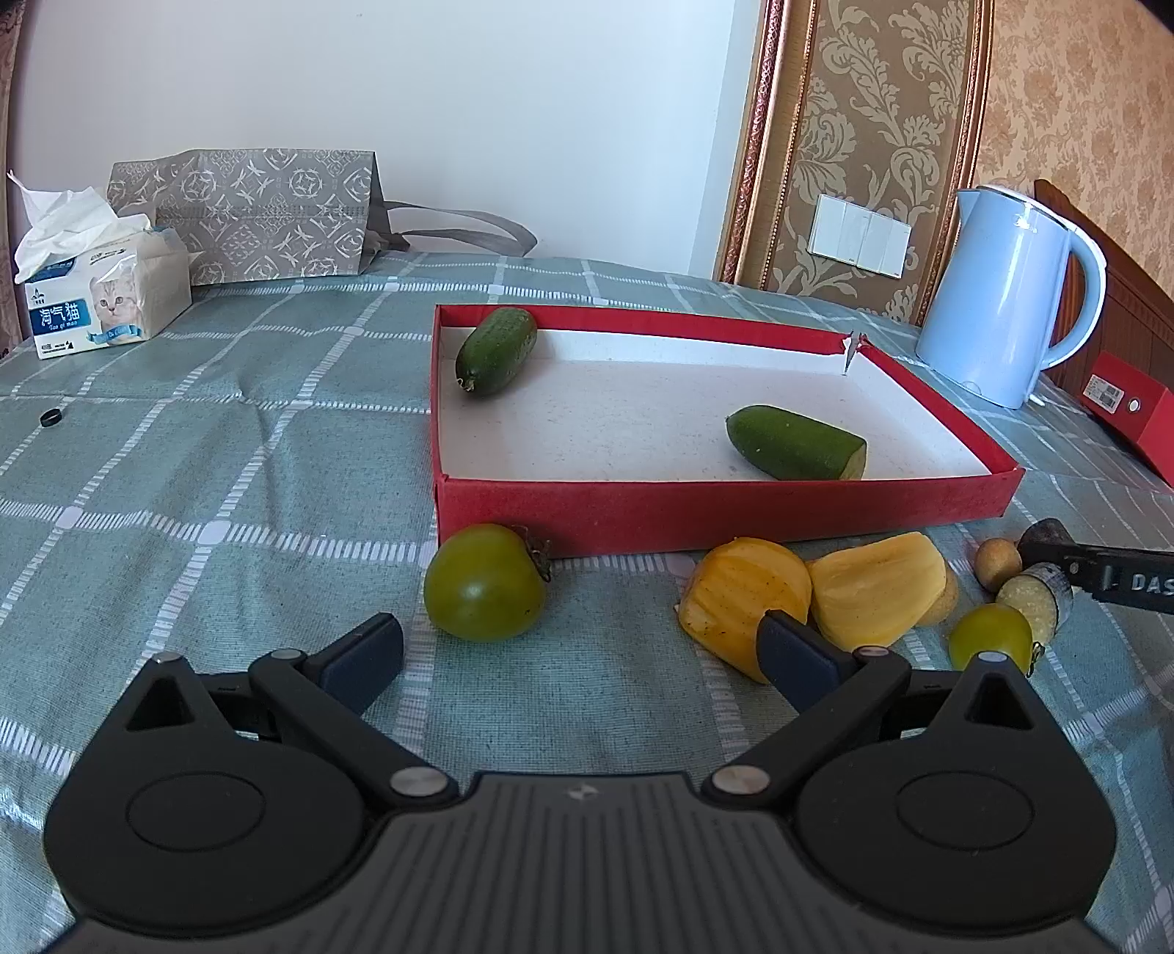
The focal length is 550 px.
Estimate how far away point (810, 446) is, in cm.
23.3
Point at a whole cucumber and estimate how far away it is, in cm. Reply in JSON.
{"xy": [495, 351], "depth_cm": 27.3}
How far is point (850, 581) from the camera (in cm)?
16.7
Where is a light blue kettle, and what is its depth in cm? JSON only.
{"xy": [1006, 293], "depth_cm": 42.3}
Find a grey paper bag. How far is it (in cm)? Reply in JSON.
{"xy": [249, 213], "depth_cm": 38.5}
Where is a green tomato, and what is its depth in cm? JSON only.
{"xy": [483, 581], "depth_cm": 14.6}
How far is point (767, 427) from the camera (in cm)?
24.6
